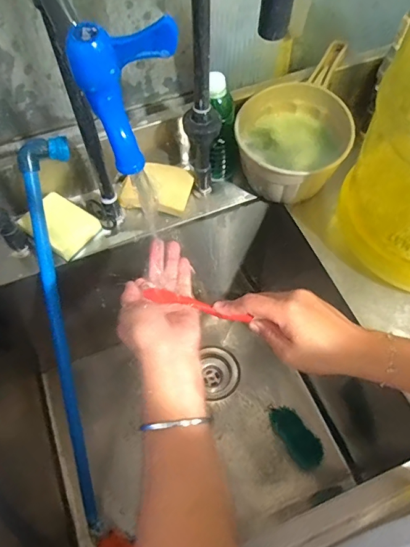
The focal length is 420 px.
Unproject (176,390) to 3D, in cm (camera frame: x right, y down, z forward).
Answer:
(-2.4, 10.0, 36.2)

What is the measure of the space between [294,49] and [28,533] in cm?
96.5

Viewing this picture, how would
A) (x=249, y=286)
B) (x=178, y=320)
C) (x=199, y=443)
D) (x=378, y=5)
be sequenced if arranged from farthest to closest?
(x=249, y=286), (x=378, y=5), (x=178, y=320), (x=199, y=443)

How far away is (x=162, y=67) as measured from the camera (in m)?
0.725

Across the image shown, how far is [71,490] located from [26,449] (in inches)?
4.52

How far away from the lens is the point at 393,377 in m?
0.380

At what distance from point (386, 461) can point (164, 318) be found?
597 mm

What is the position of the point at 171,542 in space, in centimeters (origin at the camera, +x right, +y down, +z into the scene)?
(-2.5, 20.3, 31.9)

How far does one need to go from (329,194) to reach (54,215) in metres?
0.440

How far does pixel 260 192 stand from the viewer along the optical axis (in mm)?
682

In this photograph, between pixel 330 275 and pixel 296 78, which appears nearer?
pixel 330 275

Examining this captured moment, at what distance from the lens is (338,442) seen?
2.703 ft

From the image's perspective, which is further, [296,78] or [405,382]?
[296,78]

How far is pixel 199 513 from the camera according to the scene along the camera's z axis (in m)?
0.337

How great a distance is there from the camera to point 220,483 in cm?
35.4

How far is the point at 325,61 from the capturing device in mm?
676

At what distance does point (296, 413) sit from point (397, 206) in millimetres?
476

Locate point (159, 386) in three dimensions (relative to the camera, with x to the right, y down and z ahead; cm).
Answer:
(-3.9, 9.7, 36.4)

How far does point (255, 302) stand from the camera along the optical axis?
0.408 m

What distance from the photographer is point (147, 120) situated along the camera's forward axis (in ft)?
2.087

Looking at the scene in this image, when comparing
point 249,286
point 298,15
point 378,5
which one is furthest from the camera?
point 249,286

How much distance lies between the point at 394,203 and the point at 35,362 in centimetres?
73.9

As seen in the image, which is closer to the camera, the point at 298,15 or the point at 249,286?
the point at 298,15
